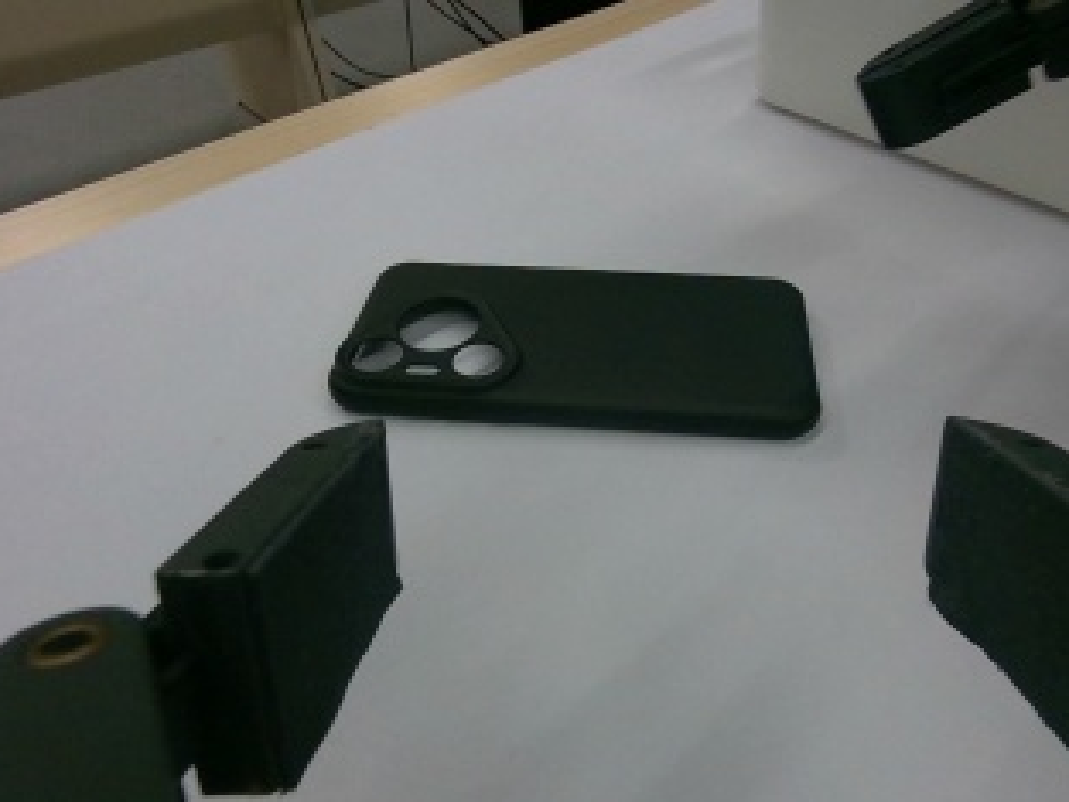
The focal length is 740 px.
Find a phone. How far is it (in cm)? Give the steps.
Location: (582, 346)
Endpoints: (348, 335), (812, 361)
Size in the image = √((812 − 348)² + (361 − 335)²) = 465 px
Actual size ≈ 16.4 cm
Distance = focal length × actual size ÷ size in the image = 740 × 16.4 ÷ 465 = 26.1 cm
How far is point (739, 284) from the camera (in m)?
0.290
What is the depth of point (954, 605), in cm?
9.3
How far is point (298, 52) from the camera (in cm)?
153.5
